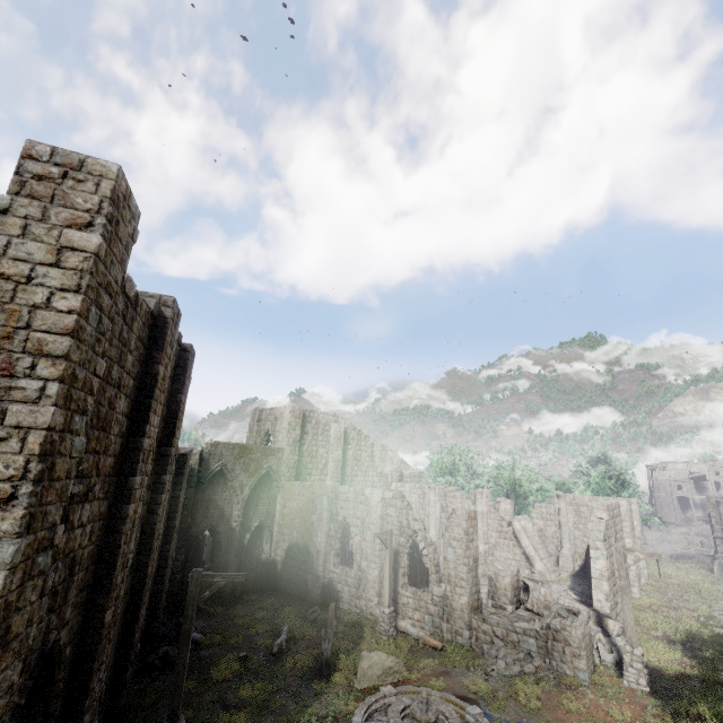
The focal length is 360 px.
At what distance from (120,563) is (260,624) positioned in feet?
43.2

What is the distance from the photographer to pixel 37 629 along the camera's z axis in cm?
618

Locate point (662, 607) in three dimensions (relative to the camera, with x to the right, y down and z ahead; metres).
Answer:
(18.32, 14.95, 22.00)

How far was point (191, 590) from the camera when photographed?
407 inches

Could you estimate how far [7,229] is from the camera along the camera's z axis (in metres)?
5.23

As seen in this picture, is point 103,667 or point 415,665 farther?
point 415,665

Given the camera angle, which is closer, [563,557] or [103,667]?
[103,667]

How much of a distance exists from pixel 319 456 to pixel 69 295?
2786 cm

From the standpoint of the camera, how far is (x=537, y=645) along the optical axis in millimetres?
14969

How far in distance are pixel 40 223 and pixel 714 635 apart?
99.0ft

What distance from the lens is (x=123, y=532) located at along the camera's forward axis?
29.2 feet

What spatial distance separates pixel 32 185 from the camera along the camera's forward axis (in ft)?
17.9

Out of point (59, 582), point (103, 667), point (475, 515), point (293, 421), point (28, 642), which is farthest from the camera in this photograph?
point (293, 421)

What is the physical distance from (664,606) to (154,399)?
3062 cm

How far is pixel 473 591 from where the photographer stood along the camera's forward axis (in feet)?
57.2

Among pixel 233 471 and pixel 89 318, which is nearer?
pixel 89 318

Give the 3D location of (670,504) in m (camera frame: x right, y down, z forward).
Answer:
(56.36, 26.07, 65.94)

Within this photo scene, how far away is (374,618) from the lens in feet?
65.2

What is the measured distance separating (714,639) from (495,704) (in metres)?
14.2

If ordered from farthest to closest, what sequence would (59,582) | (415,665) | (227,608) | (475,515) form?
1. (227,608)
2. (475,515)
3. (415,665)
4. (59,582)

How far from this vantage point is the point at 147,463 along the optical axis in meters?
10.1

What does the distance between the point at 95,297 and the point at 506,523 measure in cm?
3273

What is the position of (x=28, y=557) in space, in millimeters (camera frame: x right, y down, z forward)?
(-4447, 2620, 4832)
